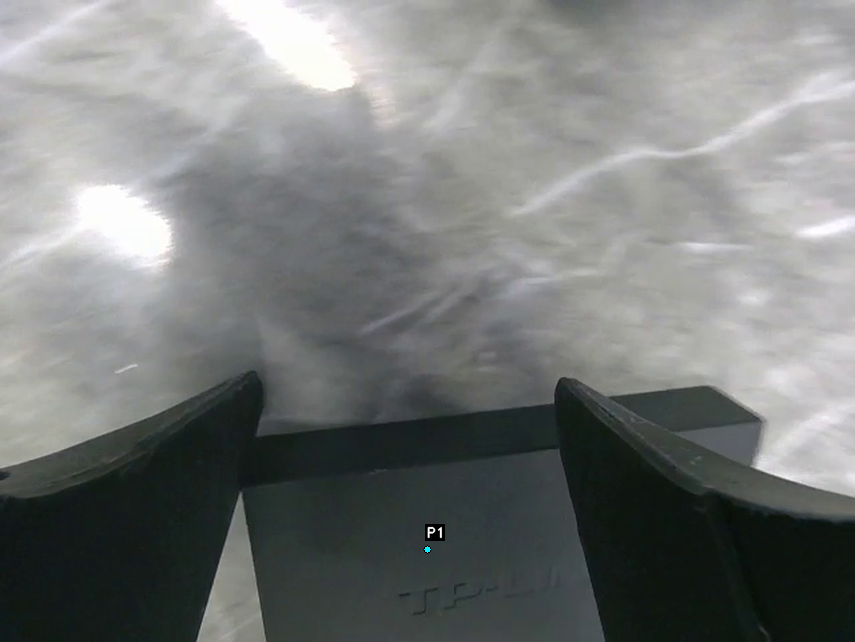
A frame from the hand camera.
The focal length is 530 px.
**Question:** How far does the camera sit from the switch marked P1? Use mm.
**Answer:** Roughly 155 mm.

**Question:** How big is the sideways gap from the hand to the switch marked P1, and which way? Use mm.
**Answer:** Right by 7 mm.

